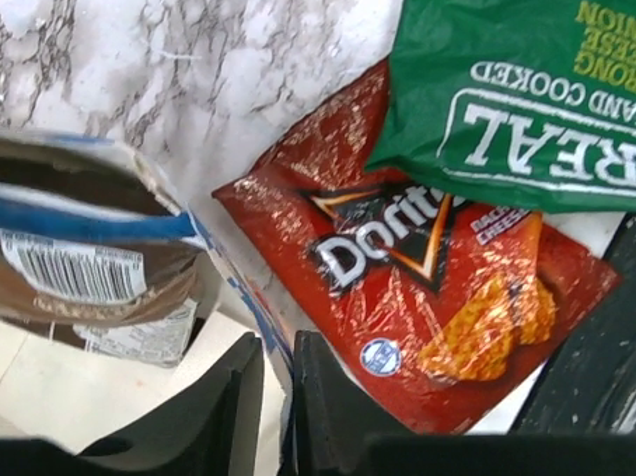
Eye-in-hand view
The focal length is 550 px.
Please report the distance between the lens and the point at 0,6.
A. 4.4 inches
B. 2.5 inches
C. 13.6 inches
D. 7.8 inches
C
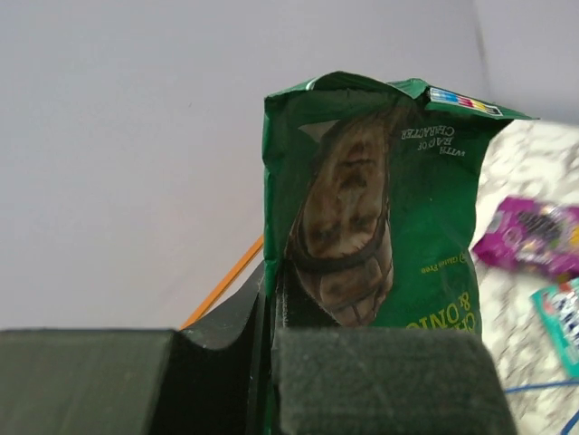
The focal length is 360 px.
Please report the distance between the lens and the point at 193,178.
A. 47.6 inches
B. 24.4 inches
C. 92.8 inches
B
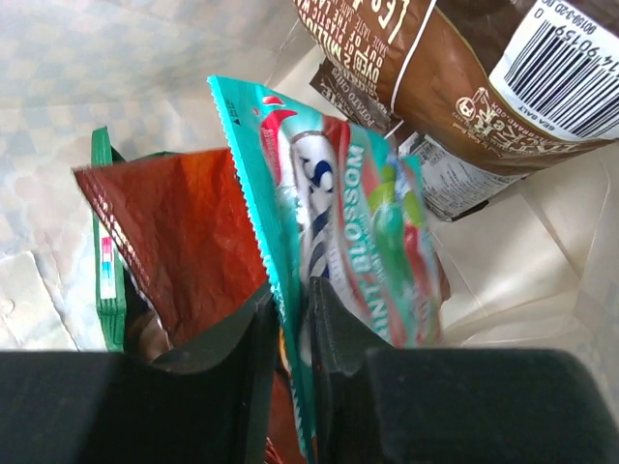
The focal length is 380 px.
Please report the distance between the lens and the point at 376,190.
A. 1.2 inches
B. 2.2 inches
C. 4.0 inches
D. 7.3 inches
D
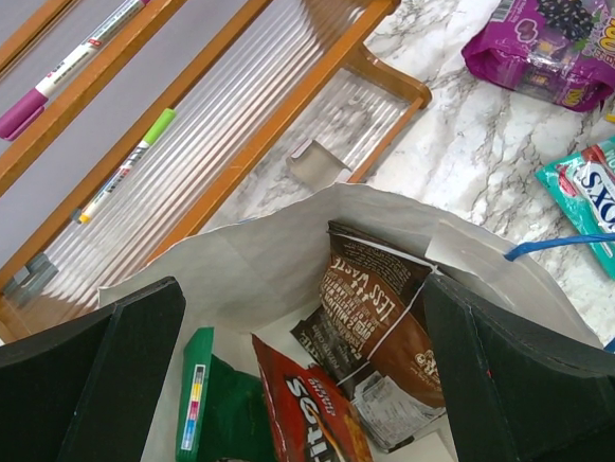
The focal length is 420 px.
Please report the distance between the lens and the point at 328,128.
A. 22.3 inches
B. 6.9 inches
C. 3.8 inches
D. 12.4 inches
A
